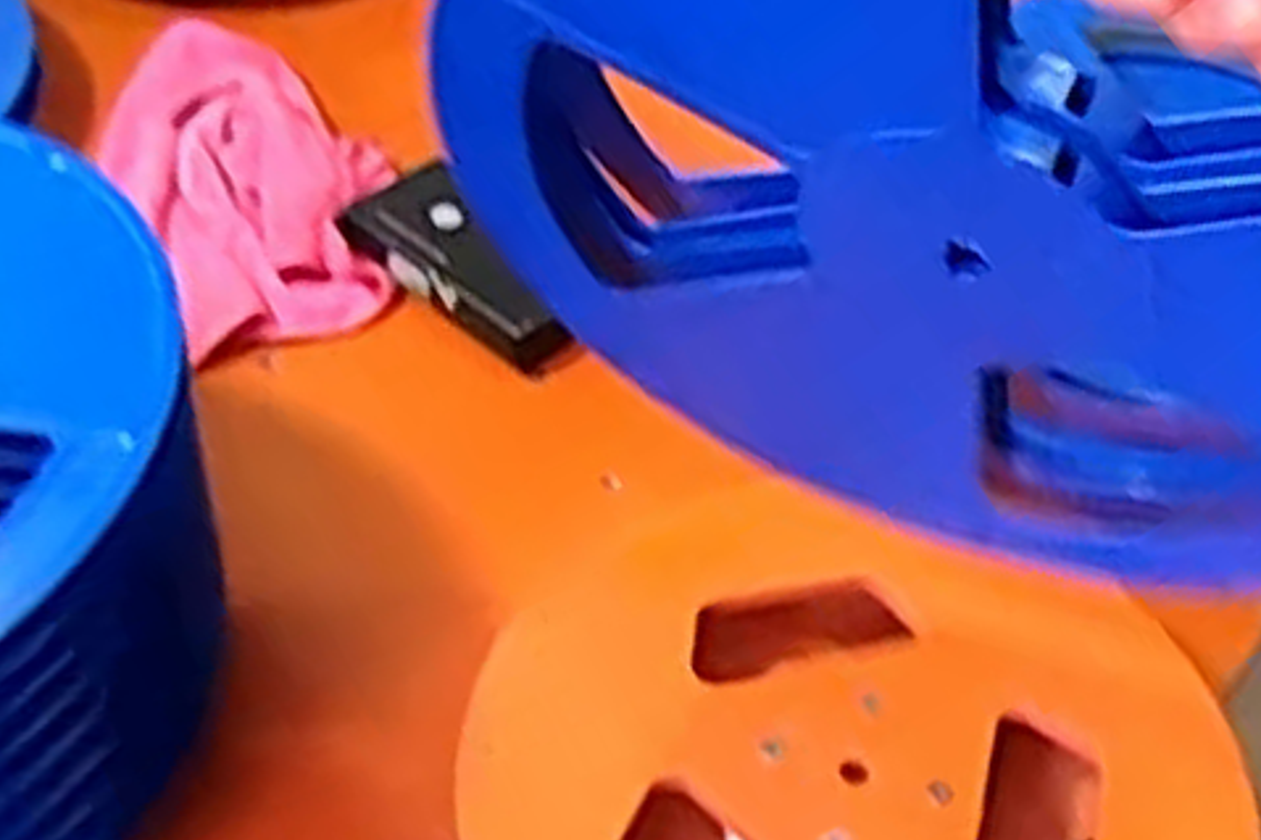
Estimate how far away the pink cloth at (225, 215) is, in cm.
95.8
